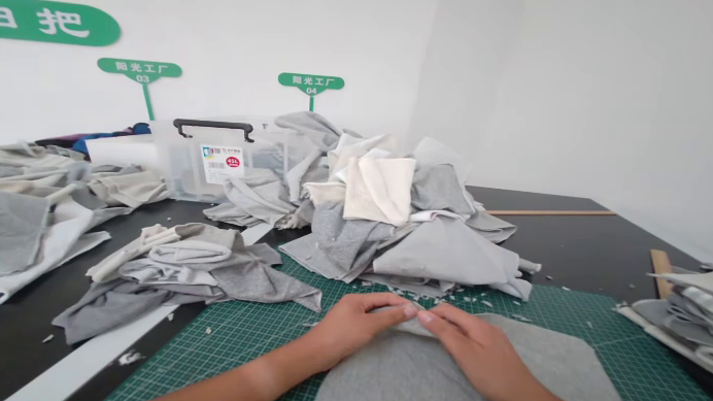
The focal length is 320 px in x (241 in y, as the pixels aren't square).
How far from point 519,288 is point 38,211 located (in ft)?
2.82

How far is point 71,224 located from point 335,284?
540 mm

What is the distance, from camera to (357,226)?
499mm

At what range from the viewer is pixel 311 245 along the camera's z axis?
607 millimetres

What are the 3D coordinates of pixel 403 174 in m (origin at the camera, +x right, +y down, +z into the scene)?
(0.085, -0.060, 0.580)

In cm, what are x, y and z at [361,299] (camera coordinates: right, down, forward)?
(0.6, 16.4, 38.6)

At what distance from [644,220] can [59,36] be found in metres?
2.40

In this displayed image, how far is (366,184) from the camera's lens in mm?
574

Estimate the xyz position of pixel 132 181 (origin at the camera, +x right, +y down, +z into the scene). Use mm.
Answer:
(-607, -66, 841)

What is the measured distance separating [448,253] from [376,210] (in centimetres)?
14.4

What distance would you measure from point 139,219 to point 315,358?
2.310 ft

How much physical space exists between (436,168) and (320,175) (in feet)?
0.83

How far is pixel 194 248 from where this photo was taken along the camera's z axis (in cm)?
45.9

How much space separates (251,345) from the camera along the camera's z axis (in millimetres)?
373

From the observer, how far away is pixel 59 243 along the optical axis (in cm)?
54.6

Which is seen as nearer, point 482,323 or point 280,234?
point 482,323

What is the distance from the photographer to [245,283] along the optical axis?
1.511 ft

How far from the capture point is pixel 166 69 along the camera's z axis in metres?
1.47

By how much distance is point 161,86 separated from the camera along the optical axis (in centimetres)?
150.7
